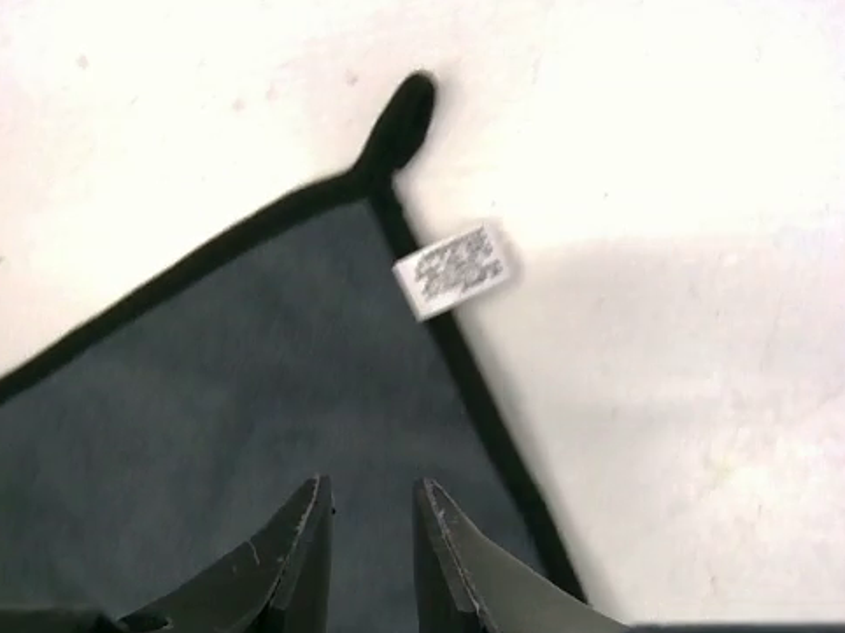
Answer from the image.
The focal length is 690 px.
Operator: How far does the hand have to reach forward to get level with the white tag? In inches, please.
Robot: 4
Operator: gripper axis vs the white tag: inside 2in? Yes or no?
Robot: Yes.
